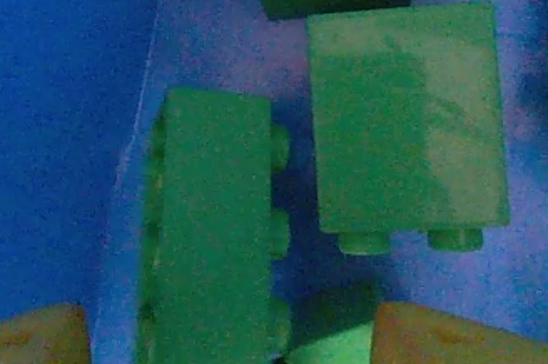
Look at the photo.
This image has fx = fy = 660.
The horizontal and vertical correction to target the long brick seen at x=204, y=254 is 4 mm to the left and 3 mm up.
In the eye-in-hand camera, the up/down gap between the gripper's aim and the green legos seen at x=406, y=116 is 19 mm up.
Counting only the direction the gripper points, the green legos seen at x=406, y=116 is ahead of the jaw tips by 30 mm.
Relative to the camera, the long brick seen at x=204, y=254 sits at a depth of 105 mm.
